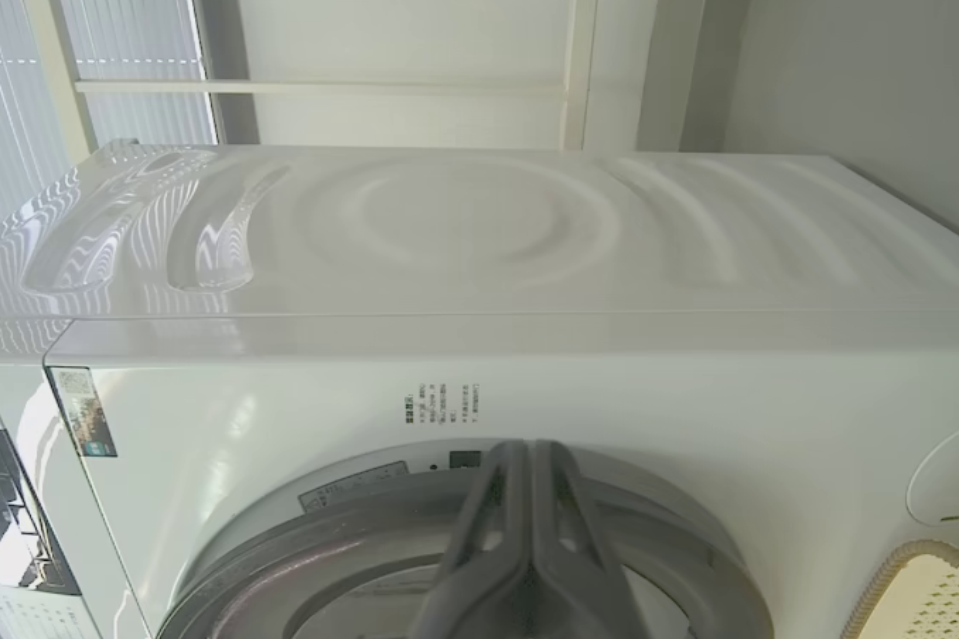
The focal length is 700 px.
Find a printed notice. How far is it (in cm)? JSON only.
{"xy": [446, 400], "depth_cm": 43.6}
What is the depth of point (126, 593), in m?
0.508
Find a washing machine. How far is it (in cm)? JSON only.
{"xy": [201, 382], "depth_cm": 41.1}
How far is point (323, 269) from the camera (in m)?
0.509
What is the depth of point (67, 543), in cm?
47.9
